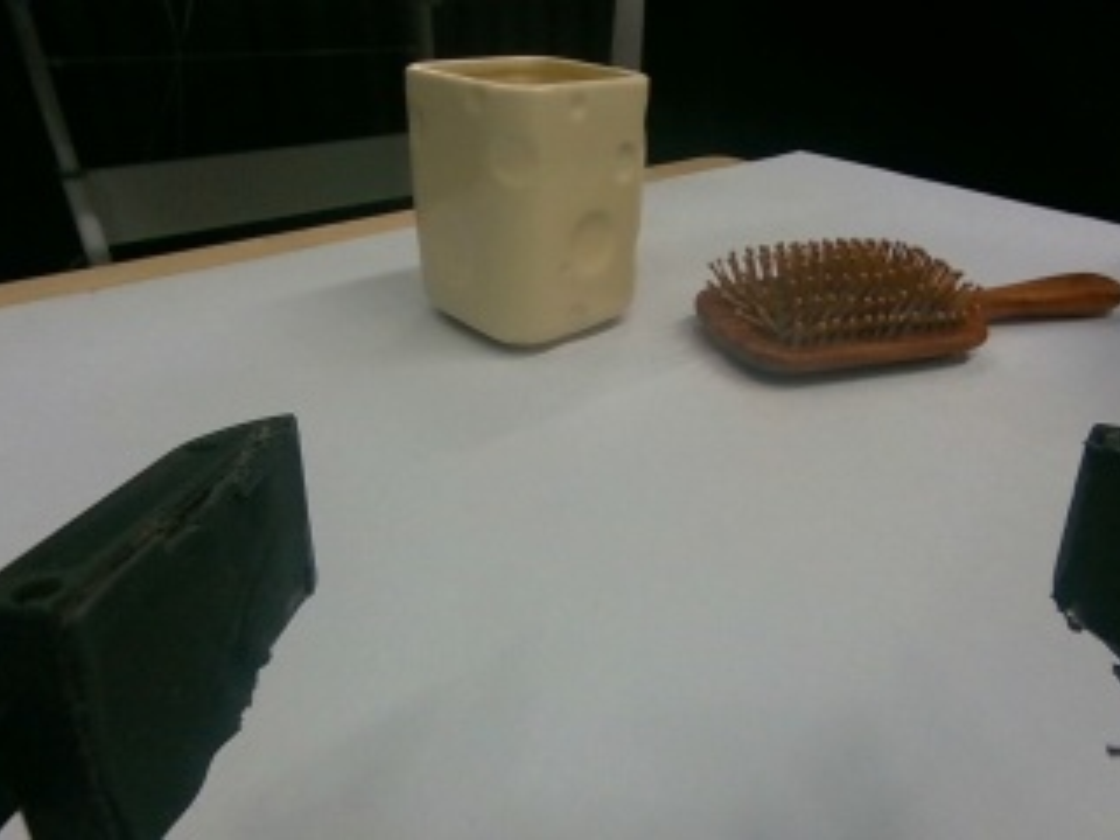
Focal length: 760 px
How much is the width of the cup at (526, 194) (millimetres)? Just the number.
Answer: 99
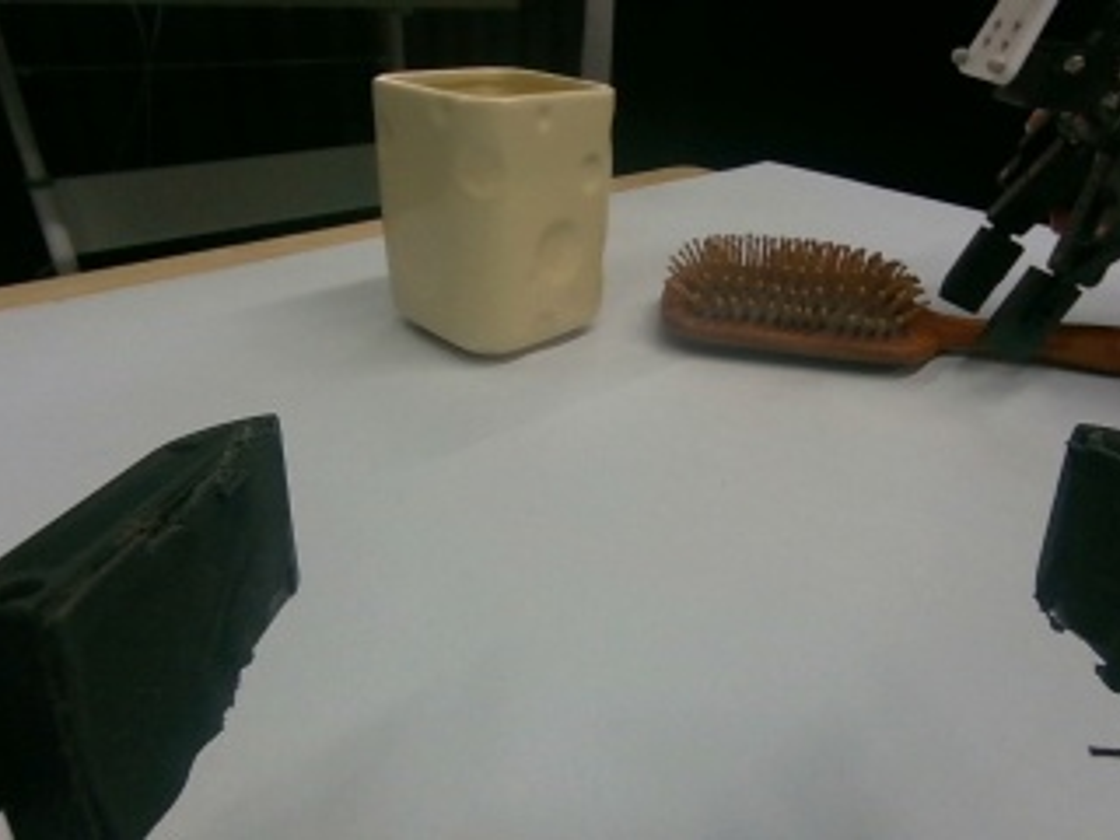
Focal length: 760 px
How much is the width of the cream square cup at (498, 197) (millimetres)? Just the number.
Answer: 100
